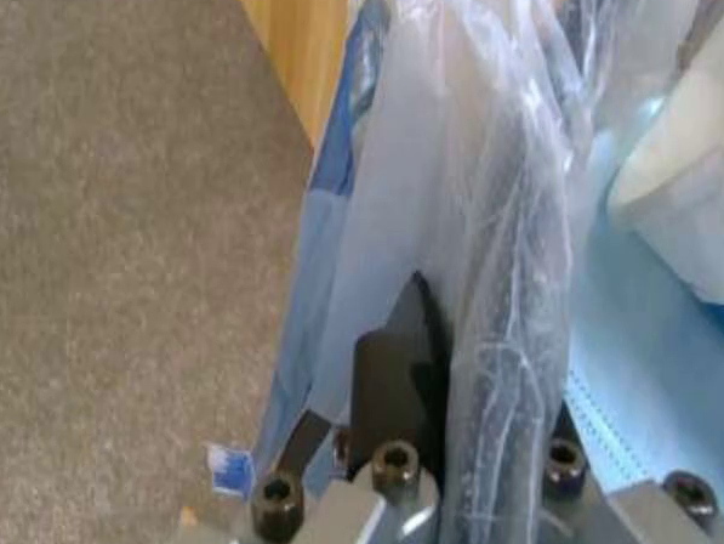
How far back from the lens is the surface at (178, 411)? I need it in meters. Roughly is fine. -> about 0.42 meters
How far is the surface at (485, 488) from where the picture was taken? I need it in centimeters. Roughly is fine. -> about 10 centimeters
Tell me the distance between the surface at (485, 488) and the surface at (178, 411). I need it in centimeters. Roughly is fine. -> about 36 centimeters
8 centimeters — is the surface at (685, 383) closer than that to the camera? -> nope
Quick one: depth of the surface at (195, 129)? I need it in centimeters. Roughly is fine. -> about 51 centimeters
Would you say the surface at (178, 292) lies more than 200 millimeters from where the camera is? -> yep
